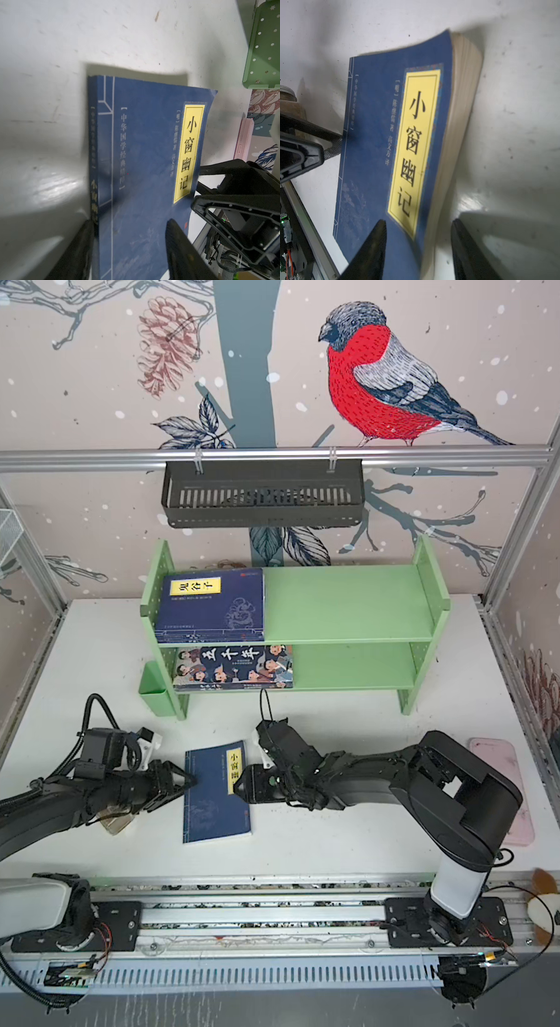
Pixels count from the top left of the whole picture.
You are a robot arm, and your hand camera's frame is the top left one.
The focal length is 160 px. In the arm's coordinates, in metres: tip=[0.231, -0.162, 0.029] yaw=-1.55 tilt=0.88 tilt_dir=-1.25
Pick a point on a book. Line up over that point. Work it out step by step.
Book: pixel (144, 157)
Spot straight below the gripper: (114, 218)
Error right in the picture ~ 0.025 m
Error up in the picture ~ 0.032 m
Picture right, in the arm's axes = (cos(yaw), sin(yaw)) = (cos(-1.55), sin(-1.55)) = (0.021, -1.000)
Picture up, in the arm's axes = (-sin(yaw), cos(yaw)) = (1.000, 0.021)
Move = error right * picture right + error up * picture up = 0.025 * (0.021, -1.000) + 0.032 * (1.000, 0.021) = (0.033, -0.024) m
Target = tip + move = (0.231, -0.162) + (0.033, -0.024) = (0.264, -0.186) m
Length of the move = sqrt(0.033**2 + (-0.024)**2) = 0.041 m
Already lined up (within 0.02 m)? 0.041 >= 0.02, so no
